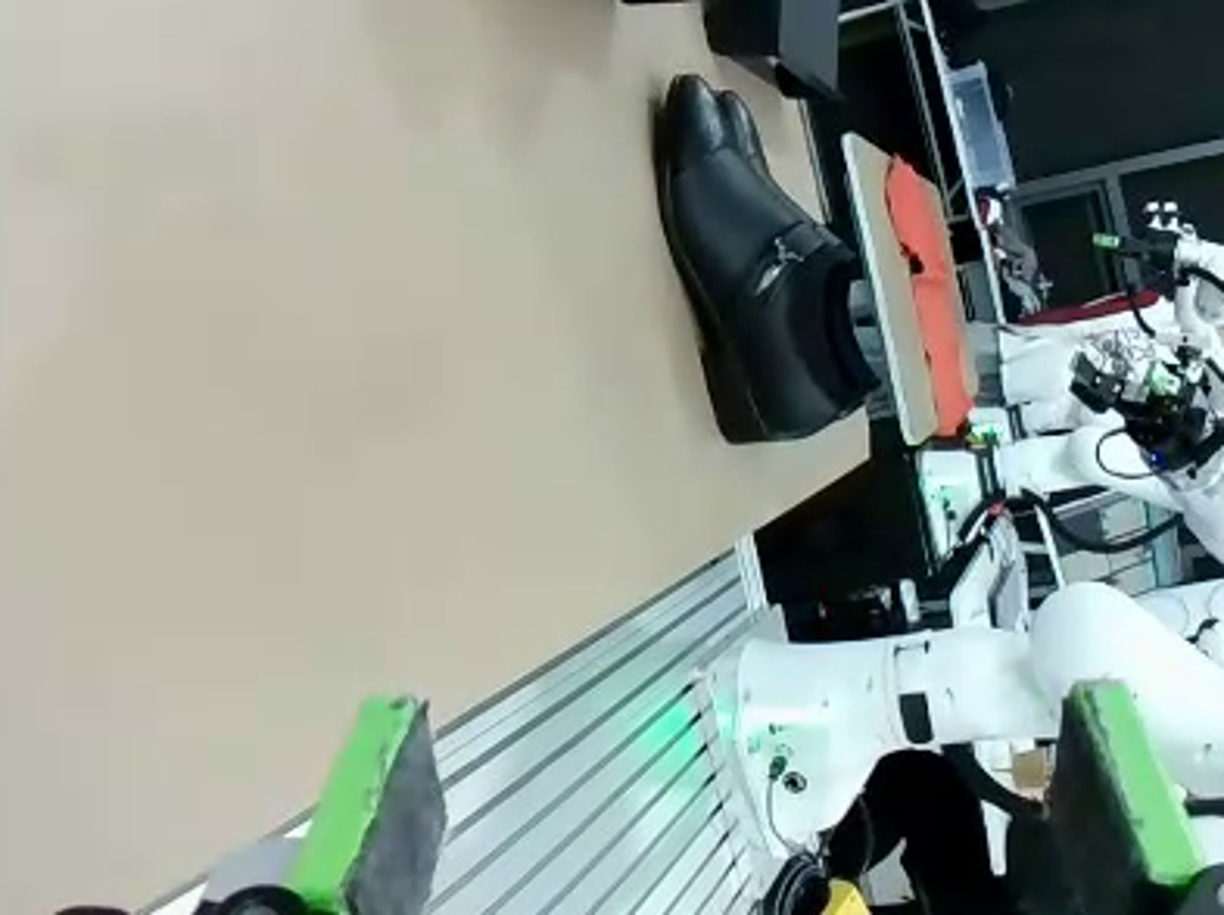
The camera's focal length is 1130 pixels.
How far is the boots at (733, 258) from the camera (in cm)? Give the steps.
Actual size ≈ 10.7 cm
Endpoints: (681, 273), (829, 233)
Apparent size = √((829 − 681)² + (273 − 233)²) = 153 px
Distance from the camera = focal length × actual size / apparent size = 1130 × 10.7 / 153 = 79.0 cm
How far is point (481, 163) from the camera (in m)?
0.536
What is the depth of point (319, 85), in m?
0.421
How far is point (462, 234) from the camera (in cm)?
51.2
